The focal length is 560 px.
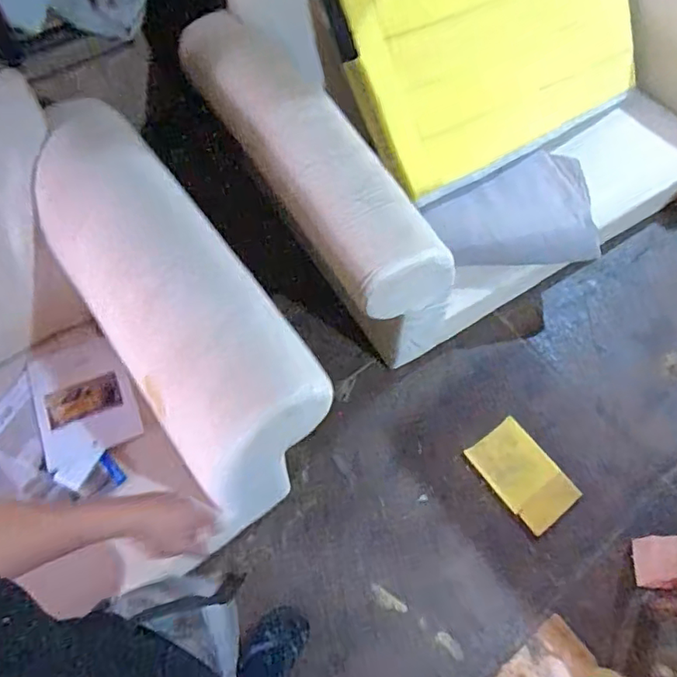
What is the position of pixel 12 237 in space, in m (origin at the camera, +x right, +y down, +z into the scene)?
(-0.698, -0.220, 1.253)

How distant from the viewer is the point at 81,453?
4.266 ft

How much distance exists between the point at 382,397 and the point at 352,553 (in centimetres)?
41.0

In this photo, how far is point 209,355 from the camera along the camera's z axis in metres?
1.194

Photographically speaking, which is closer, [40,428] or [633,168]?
[40,428]

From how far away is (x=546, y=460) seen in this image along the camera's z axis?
1451 mm

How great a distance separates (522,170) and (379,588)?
3.789ft

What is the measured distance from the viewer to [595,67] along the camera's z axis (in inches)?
65.27

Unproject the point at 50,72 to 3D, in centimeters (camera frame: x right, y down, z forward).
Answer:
(-70.3, -65.7, 140.1)

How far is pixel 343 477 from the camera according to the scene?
59.57 inches

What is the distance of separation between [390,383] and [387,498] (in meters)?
0.309

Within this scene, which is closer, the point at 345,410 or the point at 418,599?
the point at 418,599

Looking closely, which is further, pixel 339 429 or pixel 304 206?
pixel 339 429

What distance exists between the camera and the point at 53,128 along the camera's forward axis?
1179 millimetres

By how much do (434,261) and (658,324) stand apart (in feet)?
3.114

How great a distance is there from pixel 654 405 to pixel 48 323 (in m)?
1.604

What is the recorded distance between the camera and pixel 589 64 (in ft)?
5.399

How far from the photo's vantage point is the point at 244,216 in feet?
4.214

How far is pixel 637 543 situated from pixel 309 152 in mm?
1194

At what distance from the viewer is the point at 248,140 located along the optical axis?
52.00 inches

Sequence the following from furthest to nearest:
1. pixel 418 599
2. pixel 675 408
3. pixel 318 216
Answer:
1. pixel 675 408
2. pixel 418 599
3. pixel 318 216

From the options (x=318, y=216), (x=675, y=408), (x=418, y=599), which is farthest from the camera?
(x=675, y=408)

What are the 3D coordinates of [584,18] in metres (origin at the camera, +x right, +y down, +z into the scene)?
(0.736, -0.956, 1.568)
